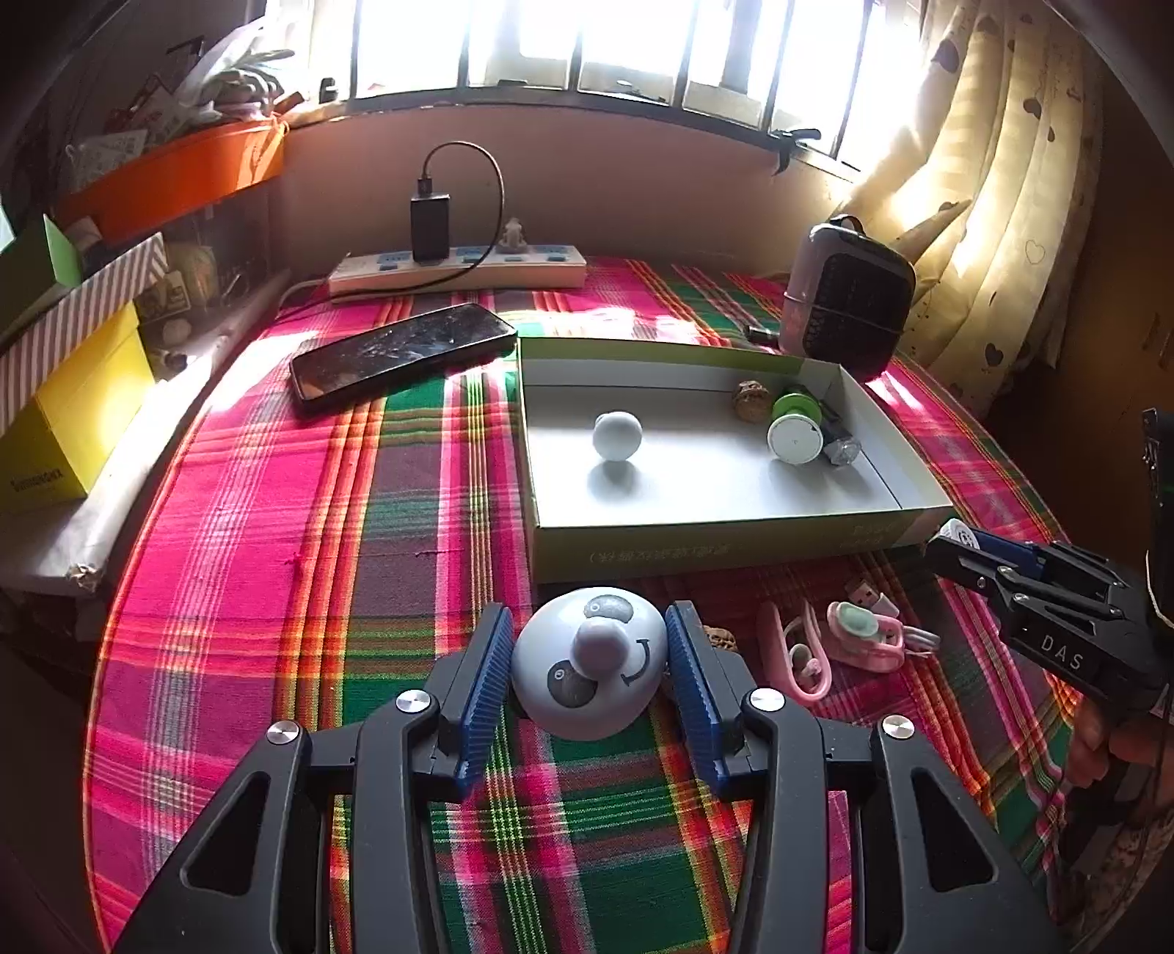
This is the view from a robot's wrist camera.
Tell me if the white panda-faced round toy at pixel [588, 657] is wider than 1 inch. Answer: yes
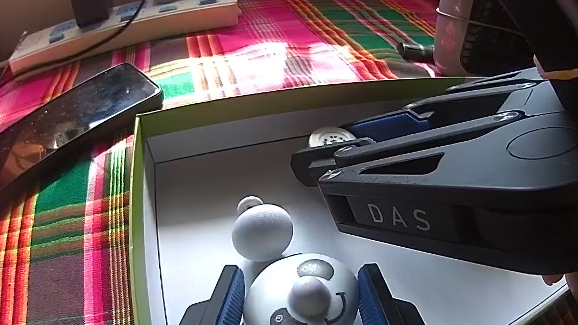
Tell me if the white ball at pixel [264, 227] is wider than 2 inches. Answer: no
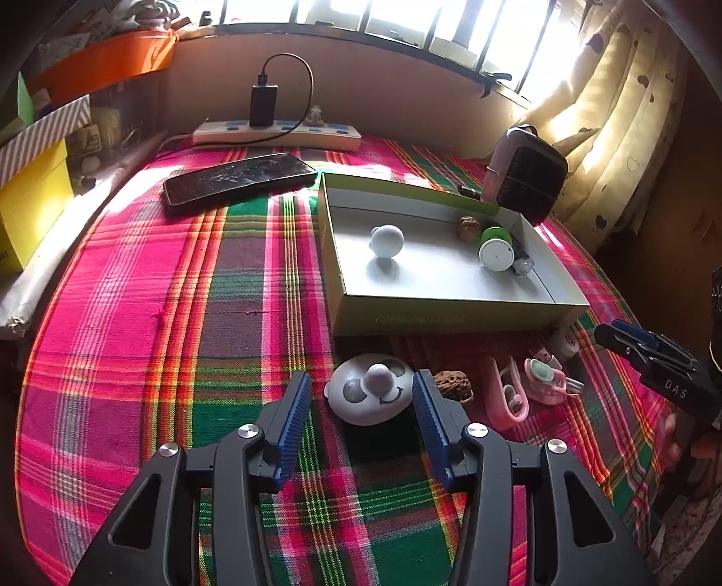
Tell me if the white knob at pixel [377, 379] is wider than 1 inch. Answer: no
